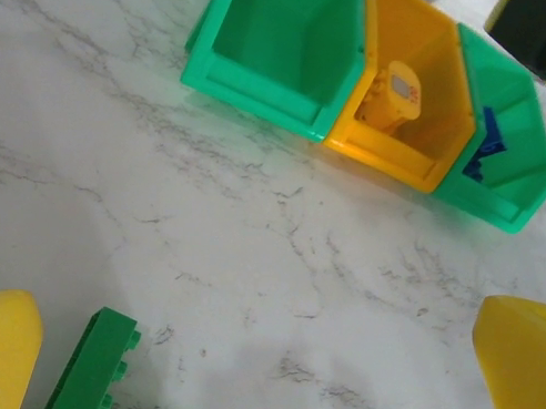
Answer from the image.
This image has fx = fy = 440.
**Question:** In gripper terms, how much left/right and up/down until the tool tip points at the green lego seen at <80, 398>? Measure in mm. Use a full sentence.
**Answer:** To aim the arm at the green lego seen at <80, 398>, jog it 80 millimetres to the left and 110 millimetres down.

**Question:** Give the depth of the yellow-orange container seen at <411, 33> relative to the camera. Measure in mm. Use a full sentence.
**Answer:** From the viewpoint of this photo, the yellow-orange container seen at <411, 33> is 428 millimetres away.

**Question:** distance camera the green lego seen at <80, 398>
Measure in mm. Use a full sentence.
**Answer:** Looking through the camera, the green lego seen at <80, 398> is about 196 millimetres away.

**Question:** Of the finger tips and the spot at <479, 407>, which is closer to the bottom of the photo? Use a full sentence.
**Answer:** The spot at <479, 407> is nearer the bottom of the photo than the finger tips.

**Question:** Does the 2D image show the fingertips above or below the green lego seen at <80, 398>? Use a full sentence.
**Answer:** The fingertips appear above the green lego seen at <80, 398> in the 2D image.

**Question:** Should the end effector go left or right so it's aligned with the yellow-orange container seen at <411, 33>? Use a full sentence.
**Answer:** Relative to the gripper, the yellow-orange container seen at <411, 33> is on the right.

